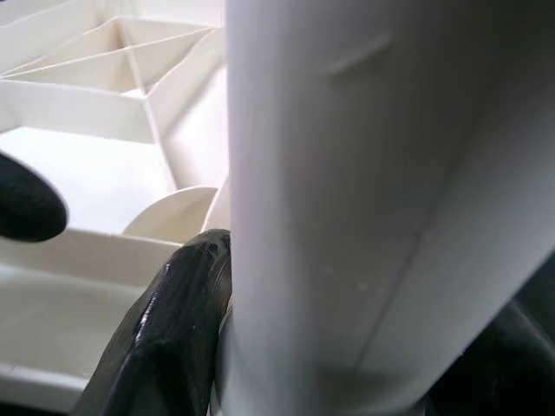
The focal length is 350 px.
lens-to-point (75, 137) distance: 0.285m
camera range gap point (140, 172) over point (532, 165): 0.208m
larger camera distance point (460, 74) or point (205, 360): Point (205, 360)
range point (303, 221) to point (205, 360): 0.031m
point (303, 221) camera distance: 0.056m
